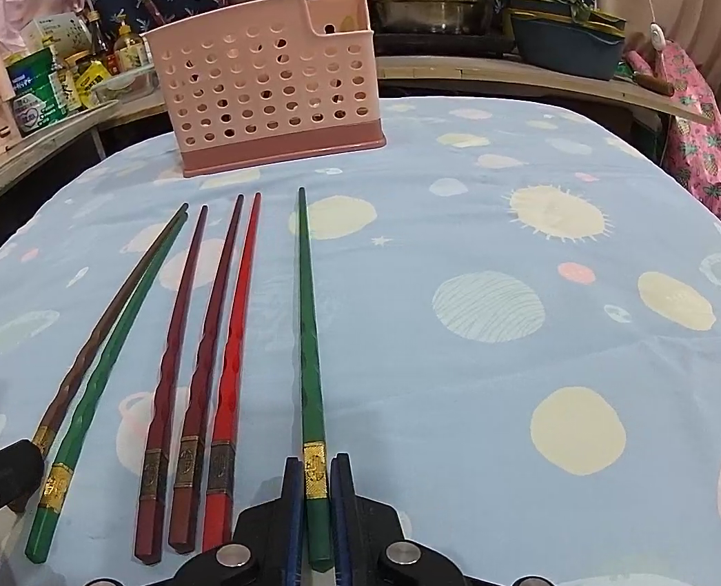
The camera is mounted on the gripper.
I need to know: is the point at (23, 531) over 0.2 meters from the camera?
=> No.
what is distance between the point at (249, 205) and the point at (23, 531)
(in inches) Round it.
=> 9 inches.
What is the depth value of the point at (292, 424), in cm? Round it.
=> 14 centimeters.
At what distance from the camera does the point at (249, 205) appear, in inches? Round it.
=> 11 inches.
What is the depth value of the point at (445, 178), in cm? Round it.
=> 29 centimeters.
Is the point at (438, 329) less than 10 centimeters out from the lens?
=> No.
